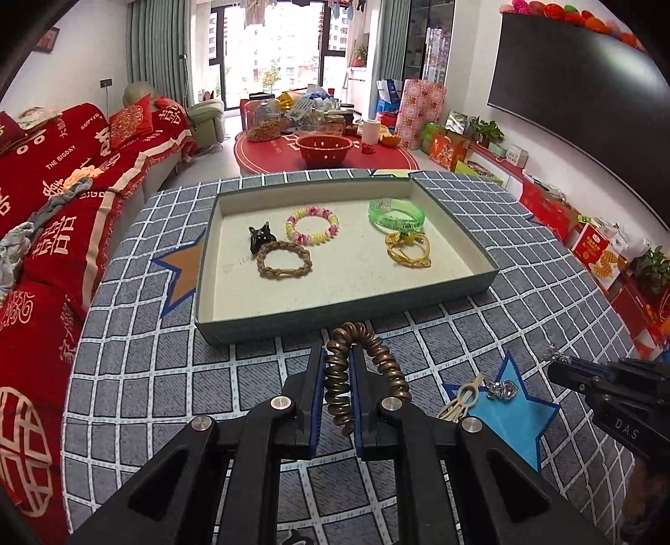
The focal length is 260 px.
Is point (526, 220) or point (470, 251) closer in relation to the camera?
point (470, 251)

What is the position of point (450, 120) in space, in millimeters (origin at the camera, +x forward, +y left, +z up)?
(2081, -1163, 1722)

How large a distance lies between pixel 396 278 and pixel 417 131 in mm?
2571

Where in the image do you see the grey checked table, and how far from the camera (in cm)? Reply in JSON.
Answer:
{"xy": [139, 377], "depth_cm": 16.5}

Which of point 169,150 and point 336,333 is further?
point 169,150

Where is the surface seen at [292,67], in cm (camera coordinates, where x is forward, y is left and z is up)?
(313.4, 75.8, 367.7)

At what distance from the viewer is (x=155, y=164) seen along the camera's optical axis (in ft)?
3.636

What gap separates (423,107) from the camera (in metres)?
1.990

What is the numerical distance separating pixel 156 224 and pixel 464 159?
7.789ft

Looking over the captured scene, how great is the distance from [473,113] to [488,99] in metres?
0.265

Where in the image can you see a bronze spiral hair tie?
(338, 376)

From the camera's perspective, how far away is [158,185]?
1258mm

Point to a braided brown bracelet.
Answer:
(284, 263)

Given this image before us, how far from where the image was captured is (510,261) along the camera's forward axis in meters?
0.299

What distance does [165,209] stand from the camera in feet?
1.122

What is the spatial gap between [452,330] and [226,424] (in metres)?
0.208

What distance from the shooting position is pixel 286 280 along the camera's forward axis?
0.807 feet

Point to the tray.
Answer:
(335, 323)

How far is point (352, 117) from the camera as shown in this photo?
1.092 meters

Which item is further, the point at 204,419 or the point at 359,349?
the point at 359,349

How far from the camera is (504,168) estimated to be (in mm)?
1547

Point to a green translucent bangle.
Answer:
(396,214)

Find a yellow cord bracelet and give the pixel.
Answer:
(407, 250)
